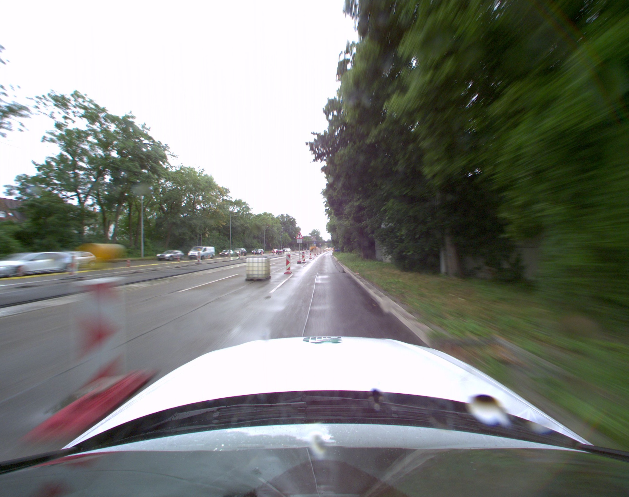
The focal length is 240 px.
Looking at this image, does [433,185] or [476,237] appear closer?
[433,185]

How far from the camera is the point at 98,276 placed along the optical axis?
14.0 m

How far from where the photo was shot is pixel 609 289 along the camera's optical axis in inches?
136

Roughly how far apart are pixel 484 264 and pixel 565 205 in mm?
5966

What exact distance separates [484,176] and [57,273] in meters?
23.2

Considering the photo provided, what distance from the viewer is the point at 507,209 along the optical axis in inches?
212

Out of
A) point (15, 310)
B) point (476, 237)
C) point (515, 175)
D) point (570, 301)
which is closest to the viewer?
point (570, 301)

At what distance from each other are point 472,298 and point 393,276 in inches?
164

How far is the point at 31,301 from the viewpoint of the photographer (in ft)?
24.8

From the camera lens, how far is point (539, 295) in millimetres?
4664

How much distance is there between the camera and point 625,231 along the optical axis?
331 cm

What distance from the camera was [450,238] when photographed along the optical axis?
31.1 ft

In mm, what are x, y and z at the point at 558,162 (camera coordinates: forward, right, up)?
(3930, 4005, 1400)

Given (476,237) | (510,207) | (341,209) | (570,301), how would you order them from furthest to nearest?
(341,209) → (476,237) → (510,207) → (570,301)

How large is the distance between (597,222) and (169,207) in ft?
166

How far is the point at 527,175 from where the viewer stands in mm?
4734

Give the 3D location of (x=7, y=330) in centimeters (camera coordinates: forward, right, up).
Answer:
(464, -614, -162)

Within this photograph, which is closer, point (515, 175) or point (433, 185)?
point (515, 175)

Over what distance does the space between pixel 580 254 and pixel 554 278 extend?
0.62 meters

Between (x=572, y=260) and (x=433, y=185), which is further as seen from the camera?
(x=433, y=185)

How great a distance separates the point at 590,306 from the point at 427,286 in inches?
173

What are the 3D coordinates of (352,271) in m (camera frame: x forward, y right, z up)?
(14.54, 2.06, -1.47)

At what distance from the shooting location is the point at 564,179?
12.4 ft
